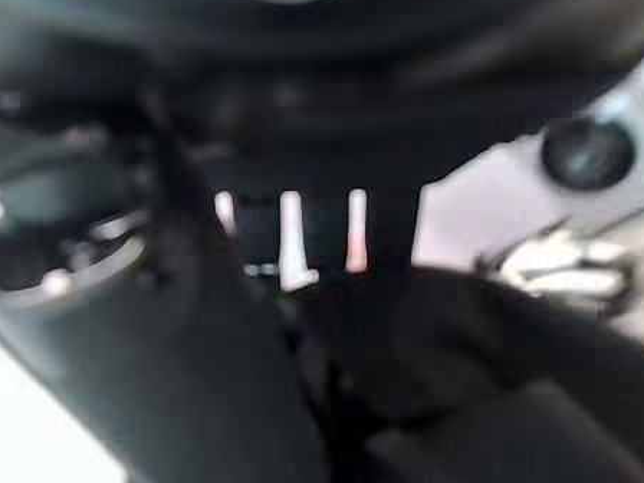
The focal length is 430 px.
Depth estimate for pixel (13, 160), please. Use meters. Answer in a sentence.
The z-distance from the camera to pixel (13, 160) is 0.047 meters.

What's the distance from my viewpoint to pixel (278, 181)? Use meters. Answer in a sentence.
In camera coordinates, pixel (278, 181) has a depth of 0.071 meters.

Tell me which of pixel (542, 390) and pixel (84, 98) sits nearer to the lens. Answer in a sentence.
Checking pixel (542, 390) against pixel (84, 98), the one with less depth is pixel (84, 98).

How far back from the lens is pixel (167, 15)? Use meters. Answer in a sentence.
The distance between the camera and pixel (167, 15) comes out to 0.045 meters.

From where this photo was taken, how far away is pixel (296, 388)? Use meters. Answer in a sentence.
The estimated depth of pixel (296, 388) from the camera is 0.062 meters.

